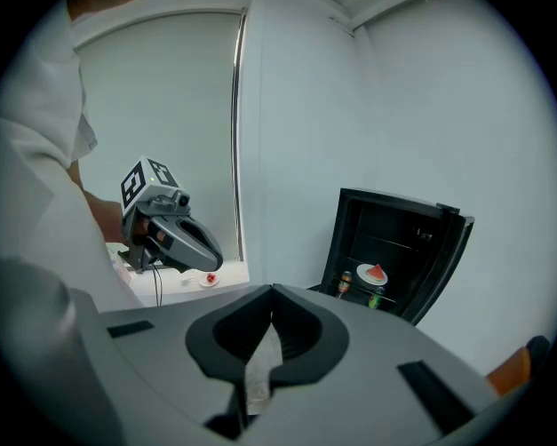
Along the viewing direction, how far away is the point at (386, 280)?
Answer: 47.0 cm
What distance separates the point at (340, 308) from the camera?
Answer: 6.7 cm
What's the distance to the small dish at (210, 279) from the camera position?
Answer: 89.2 cm
